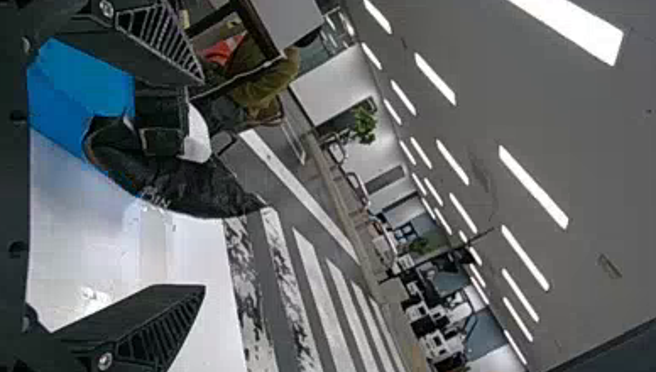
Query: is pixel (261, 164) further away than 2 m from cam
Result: Yes
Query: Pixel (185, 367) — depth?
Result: 0.44 m
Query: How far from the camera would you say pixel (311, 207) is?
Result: 5.63 m
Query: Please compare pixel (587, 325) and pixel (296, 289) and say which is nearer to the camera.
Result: Pixel (296, 289)
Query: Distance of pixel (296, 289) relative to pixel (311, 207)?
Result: 2.51 m
